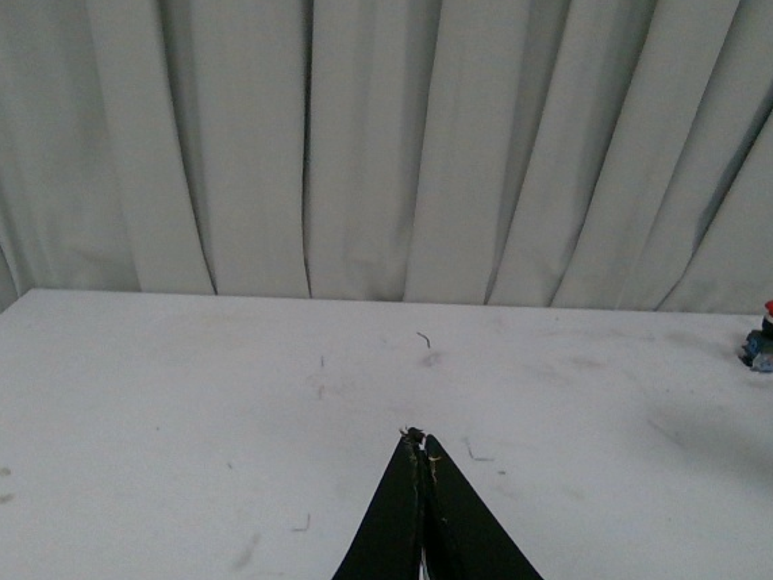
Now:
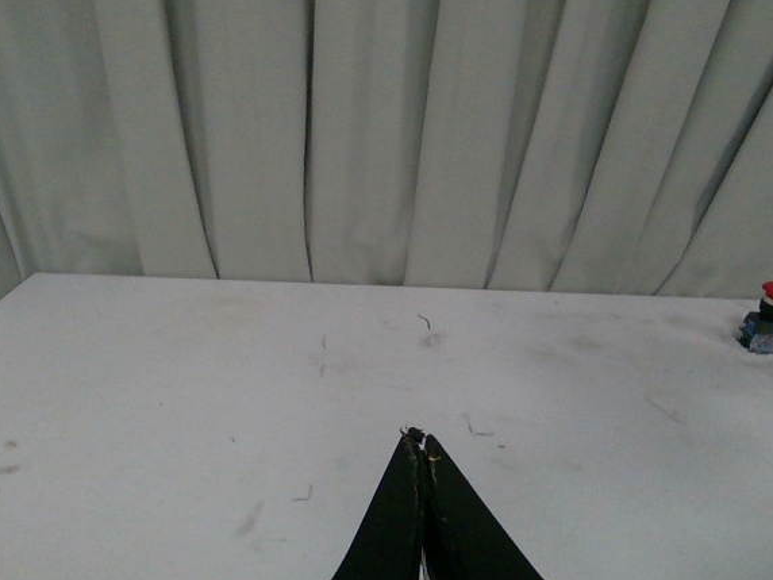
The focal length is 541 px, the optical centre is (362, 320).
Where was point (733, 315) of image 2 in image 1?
[734, 332]
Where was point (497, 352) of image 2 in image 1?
[498, 371]
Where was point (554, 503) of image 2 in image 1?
[555, 533]
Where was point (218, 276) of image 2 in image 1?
[216, 292]
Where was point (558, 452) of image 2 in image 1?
[559, 478]
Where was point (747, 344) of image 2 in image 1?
[750, 362]
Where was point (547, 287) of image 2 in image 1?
[548, 303]
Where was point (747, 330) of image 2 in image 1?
[750, 349]
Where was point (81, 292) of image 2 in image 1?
[78, 309]
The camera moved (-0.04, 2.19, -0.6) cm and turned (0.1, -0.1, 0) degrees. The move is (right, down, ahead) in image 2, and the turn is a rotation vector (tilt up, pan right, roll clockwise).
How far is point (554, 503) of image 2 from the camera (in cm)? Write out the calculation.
Match in image 1: (555, 533)
Lens distortion: small
With the camera's turn undone = (555, 533) rotated by (-0.1, 0.1, 0) degrees = (556, 534)
Disparity in y = 534 − 503 = 31 px
Pixels from centre = 534 − 320 = 214 px
Depth = (focal length × move down − pixels from centre × move ahead) ÷ disparity = (541 × 2.19 − 214 × (-0.6)) ÷ 31 = (1184.79 − (-128.4)) ÷ 31 = 1313.19 ÷ 31 = 42.4 cm
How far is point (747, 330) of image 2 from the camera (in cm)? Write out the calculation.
Match in image 1: (750, 349)
Lens distortion: small
With the camera's turn undone = (750, 349) rotated by (-0.1, 0.1, 0) degrees = (751, 350)
Disparity in y = 350 − 330 = 20 px
Pixels from centre = 350 − 320 = 30 px
Depth = (focal length × move down − pixels from centre × move ahead) ÷ disparity = (541 × 2.19 − 30 × (-0.6)) ÷ 20 = (1184.79 − (-18)) ÷ 20 = 1202.79 ÷ 20 = 60.1 cm
